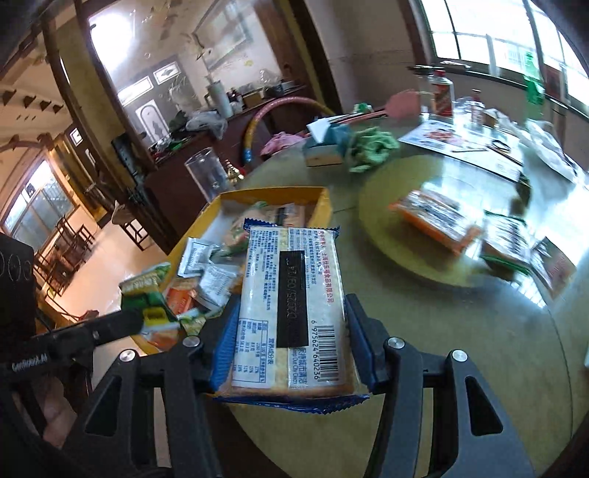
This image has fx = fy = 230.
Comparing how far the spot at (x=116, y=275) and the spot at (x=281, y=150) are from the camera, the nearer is the spot at (x=281, y=150).
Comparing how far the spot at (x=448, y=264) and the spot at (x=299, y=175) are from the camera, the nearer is the spot at (x=448, y=264).
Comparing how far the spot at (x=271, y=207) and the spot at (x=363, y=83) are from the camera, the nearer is the spot at (x=271, y=207).
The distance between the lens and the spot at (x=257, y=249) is 135 millimeters.
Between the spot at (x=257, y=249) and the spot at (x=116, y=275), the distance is 2800 millimeters.
